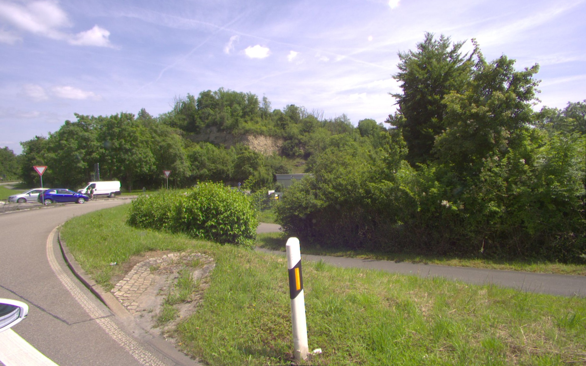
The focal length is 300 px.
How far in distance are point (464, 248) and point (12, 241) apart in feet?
47.2

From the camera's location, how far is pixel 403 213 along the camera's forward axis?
1166cm

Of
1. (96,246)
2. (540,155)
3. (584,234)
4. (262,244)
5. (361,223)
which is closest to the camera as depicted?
(96,246)

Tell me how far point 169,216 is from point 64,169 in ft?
153

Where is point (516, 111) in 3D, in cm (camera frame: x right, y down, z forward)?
(831, -277, 1115)

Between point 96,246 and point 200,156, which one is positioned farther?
point 200,156

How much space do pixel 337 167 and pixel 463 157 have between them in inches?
212

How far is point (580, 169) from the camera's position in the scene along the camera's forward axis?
9187 millimetres

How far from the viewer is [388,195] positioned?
1180 cm

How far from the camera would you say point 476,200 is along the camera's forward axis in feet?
33.2

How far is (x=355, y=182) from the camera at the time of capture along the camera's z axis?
43.1 ft

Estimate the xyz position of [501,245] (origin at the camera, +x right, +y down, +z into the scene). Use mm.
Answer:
(6887, 1822, 9930)

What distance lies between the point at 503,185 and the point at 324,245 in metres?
7.34

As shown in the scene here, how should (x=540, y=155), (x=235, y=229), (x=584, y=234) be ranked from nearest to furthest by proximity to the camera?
(x=235, y=229) < (x=584, y=234) < (x=540, y=155)

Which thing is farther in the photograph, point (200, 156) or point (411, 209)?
point (200, 156)

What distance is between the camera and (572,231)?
889 cm

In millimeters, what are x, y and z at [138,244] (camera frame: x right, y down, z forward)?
(-3229, 1116, 6257)

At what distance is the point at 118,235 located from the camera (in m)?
7.59

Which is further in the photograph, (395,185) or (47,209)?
(47,209)

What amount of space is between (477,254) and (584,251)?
11.4 feet

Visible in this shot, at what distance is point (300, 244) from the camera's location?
49.0ft

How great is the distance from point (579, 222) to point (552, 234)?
0.75 m

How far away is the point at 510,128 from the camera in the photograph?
11.1m
